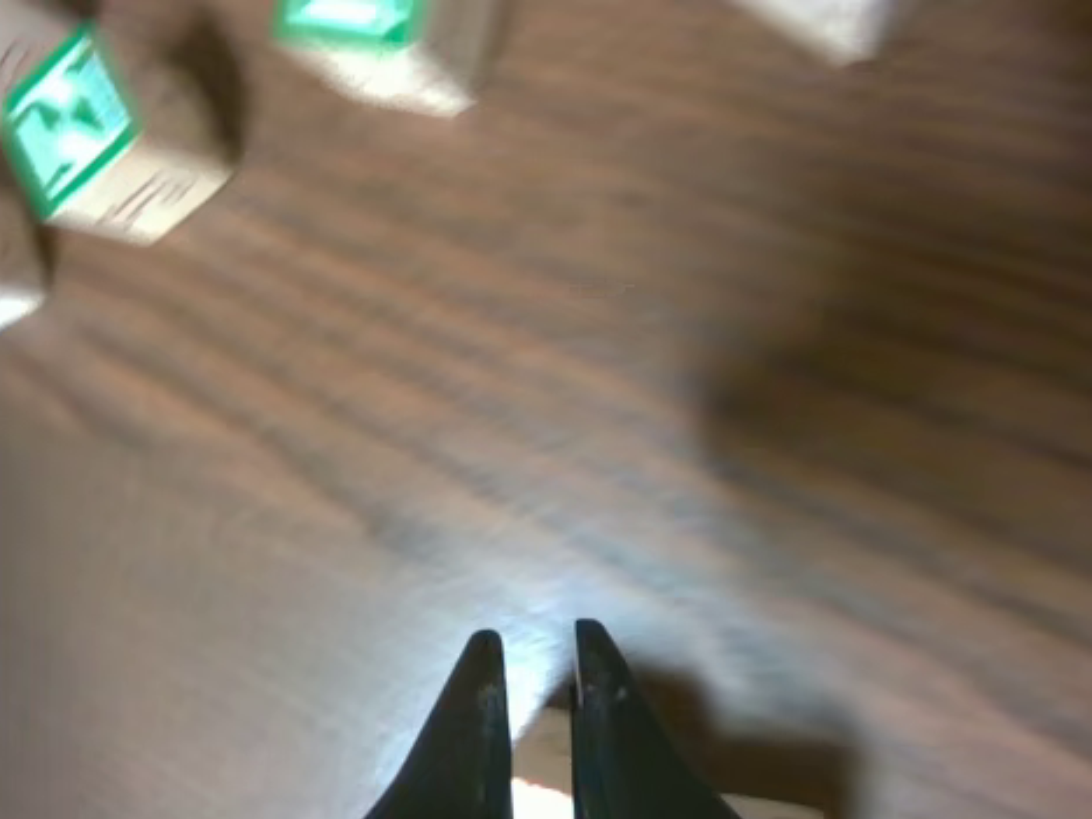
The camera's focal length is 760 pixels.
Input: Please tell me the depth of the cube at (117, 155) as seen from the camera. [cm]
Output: 15.4 centimetres
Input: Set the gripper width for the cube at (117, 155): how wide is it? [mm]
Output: 47 millimetres
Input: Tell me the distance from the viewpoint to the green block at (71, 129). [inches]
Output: 6.2 inches
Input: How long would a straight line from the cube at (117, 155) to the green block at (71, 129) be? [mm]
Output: 14 millimetres
